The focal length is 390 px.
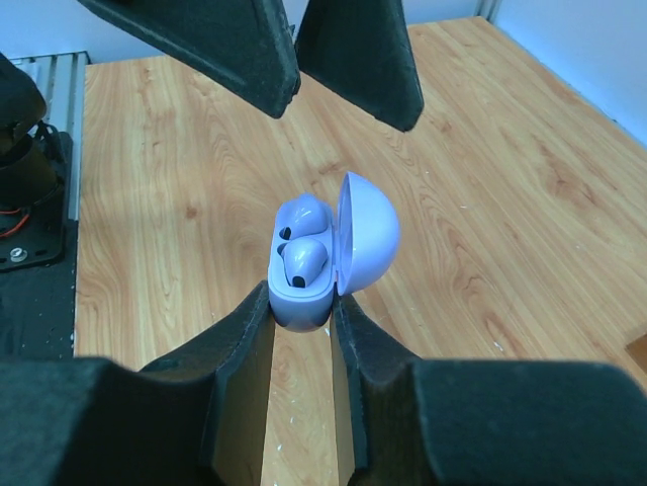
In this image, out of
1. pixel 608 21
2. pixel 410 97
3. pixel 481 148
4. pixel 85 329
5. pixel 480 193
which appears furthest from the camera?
pixel 608 21

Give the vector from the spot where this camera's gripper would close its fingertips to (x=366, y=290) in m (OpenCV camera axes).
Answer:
(0.050, 0.028, 0.227)

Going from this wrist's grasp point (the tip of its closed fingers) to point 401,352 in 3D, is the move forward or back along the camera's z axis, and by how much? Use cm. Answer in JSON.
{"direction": "back", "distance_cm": 6.5}

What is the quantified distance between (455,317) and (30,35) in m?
0.704

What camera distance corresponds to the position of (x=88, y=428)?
3.4 centimetres

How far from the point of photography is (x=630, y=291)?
0.387 meters

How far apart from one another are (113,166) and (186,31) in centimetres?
40.8

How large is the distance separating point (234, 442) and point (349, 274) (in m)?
0.050

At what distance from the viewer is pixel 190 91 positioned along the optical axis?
0.563 meters

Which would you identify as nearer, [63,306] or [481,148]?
[63,306]

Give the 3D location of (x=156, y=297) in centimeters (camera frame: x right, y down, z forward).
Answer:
(-15.2, 5.3, 36.3)

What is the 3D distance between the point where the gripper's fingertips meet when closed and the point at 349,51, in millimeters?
104

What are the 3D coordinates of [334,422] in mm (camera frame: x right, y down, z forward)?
(10, 141, 304)

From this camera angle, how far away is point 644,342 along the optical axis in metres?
0.331

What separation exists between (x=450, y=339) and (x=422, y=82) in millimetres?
417

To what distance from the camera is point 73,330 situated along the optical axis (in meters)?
0.340

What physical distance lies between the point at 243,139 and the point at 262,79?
1.374 feet

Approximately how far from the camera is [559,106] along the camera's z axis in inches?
22.72

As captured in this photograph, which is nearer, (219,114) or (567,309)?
(567,309)

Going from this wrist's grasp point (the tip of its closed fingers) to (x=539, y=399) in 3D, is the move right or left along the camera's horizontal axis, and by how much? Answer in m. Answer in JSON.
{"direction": "right", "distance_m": 0.025}

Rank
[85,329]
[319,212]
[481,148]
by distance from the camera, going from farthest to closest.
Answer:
[481,148], [85,329], [319,212]

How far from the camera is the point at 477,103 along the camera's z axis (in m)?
0.573

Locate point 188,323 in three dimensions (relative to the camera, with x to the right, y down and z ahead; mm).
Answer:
(-117, 74, 349)

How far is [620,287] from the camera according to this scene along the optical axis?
389mm

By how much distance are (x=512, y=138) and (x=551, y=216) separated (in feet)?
0.454

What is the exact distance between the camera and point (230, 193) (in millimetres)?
446
